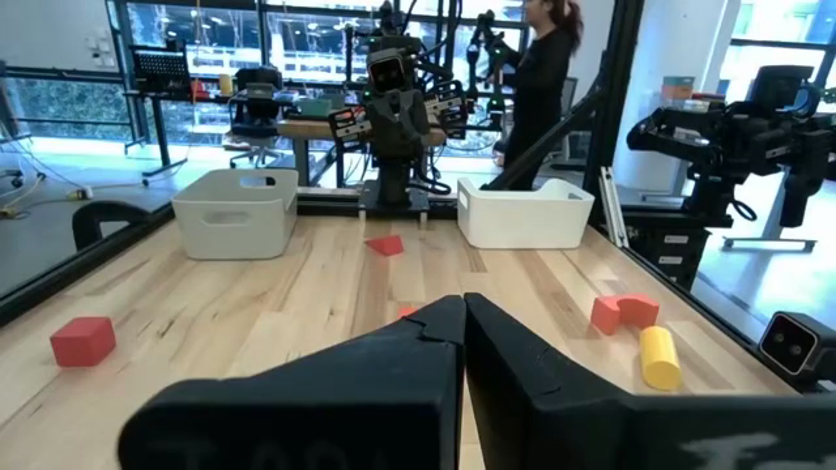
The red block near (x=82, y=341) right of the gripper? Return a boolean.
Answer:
false
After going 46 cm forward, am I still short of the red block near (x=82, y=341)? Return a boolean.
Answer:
false
